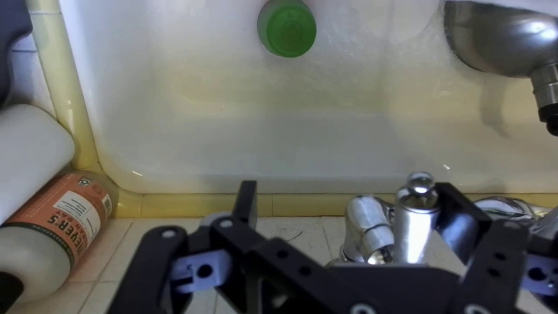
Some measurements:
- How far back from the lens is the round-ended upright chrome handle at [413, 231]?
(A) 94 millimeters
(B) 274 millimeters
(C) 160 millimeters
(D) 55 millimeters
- (C) 160 millimeters
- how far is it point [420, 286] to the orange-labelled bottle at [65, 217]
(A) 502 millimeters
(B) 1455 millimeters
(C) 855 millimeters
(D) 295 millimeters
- (D) 295 millimeters
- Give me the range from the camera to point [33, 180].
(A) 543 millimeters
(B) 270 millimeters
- (B) 270 millimeters
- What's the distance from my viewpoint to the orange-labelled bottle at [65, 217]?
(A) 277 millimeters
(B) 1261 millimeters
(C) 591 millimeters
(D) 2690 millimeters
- (A) 277 millimeters
